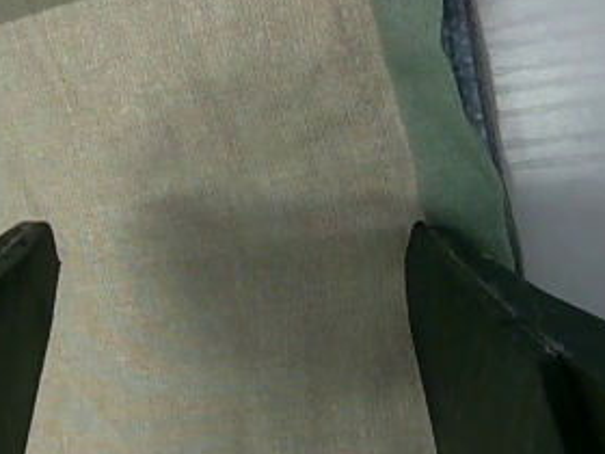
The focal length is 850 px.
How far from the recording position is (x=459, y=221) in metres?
0.15

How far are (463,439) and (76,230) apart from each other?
9.2 cm

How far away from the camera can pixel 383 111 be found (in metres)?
0.15

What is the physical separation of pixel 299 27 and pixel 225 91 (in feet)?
0.06

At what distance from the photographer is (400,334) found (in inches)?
6.15

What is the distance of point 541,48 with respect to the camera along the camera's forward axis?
14.3 centimetres

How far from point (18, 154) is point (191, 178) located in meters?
0.04

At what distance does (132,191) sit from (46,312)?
36 mm

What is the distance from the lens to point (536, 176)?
146 mm

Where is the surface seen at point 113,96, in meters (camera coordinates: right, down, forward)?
(-0.038, -0.027, 0.169)

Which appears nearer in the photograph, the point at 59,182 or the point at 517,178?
the point at 517,178

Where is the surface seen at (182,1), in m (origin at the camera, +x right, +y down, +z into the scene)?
(-0.023, -0.044, 0.162)

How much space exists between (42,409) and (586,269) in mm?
114

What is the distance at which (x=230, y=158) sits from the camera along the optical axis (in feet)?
0.53

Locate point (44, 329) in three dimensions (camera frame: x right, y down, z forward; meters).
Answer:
(-0.043, 0.017, 0.142)

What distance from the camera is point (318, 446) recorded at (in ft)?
0.54

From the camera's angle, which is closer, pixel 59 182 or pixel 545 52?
pixel 545 52

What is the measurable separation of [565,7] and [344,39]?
1.47 inches

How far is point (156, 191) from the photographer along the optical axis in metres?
0.17

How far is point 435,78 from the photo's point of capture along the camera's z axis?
5.78 inches
